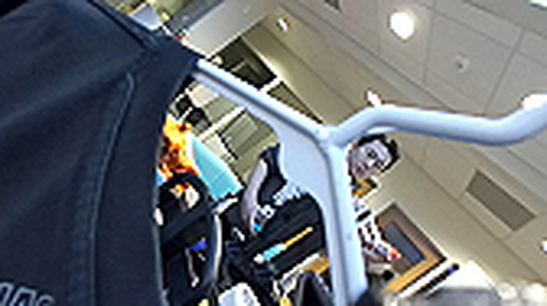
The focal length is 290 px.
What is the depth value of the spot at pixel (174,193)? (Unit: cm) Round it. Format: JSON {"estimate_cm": 99}
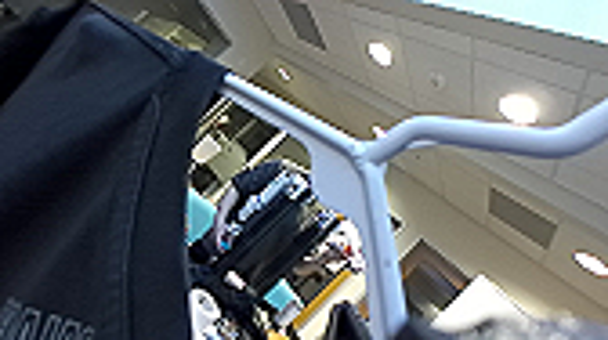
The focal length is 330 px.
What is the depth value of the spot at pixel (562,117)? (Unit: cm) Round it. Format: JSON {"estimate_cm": 194}
